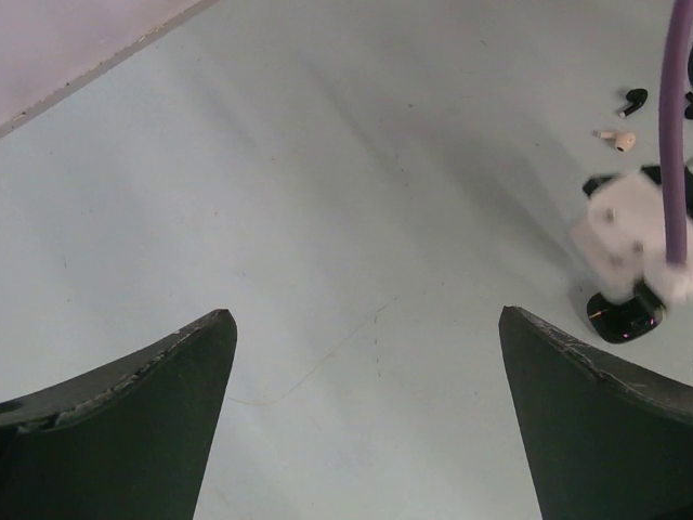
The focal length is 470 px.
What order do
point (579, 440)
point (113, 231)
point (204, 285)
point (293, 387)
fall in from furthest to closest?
1. point (113, 231)
2. point (204, 285)
3. point (293, 387)
4. point (579, 440)

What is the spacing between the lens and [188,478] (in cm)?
11.7

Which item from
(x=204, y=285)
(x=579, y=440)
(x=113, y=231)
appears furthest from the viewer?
(x=113, y=231)

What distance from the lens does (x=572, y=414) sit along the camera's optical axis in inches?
3.65

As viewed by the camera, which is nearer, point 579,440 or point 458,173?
point 579,440

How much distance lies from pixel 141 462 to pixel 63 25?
0.538 m

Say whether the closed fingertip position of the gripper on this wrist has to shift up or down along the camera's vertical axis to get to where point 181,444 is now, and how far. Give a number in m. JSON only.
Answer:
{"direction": "down", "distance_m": 0.024}

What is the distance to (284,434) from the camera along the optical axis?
1.248ft

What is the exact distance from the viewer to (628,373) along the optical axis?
0.284ft

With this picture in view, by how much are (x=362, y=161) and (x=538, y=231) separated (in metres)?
0.174

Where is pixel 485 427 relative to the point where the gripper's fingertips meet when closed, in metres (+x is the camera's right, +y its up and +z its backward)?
(0.104, -0.113, -0.213)

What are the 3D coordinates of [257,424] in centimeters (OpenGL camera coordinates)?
(-7.3, -13.5, -38.6)

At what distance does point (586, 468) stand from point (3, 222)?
0.554m

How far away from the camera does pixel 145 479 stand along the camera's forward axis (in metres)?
0.095

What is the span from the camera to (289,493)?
367 mm

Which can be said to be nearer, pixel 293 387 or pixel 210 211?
pixel 293 387

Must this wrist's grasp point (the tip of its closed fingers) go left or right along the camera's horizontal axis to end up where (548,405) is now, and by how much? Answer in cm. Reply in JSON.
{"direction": "right", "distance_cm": 4.1}

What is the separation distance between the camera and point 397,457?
14.33 inches

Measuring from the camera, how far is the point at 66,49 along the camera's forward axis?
50.3cm

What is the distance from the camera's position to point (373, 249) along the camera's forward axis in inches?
16.45

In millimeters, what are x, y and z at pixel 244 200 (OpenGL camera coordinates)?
(-97, 56, -449)

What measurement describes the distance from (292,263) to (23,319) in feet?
0.839

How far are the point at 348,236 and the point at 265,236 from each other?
0.251ft

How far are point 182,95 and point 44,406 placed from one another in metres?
0.479

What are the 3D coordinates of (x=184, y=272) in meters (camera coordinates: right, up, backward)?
(-0.148, -0.011, -0.435)

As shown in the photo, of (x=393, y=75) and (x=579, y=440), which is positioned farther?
(x=393, y=75)

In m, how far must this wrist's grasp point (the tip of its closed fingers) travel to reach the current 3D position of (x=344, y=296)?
0.260
